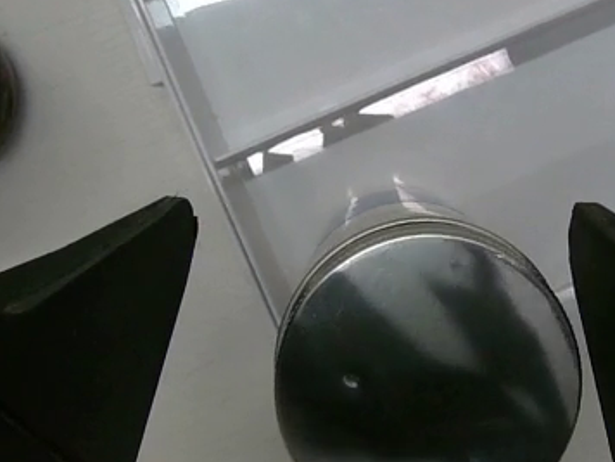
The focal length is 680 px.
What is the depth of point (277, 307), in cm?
26.0
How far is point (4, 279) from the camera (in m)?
0.098
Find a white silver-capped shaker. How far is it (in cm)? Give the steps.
Pixel: (429, 367)
Endpoints: (287, 310), (566, 449)
Span in pixels = √((566 − 287)² + (449 − 310)²) = 312 px
Actual span ≈ 5.6 cm
Depth = focal length × actual span ÷ span in pixels = 680 × 5.6 ÷ 312 = 12.2 cm
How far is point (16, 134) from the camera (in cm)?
27.4
